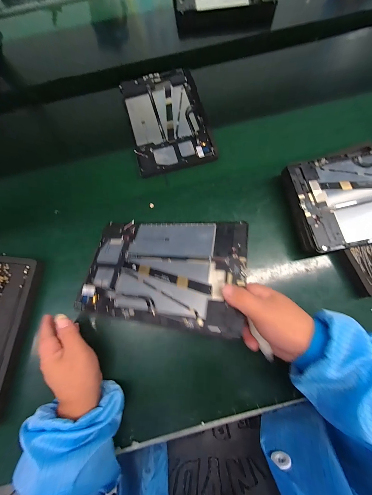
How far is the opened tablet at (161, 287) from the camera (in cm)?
29.3
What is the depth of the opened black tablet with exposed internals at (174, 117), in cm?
42.2
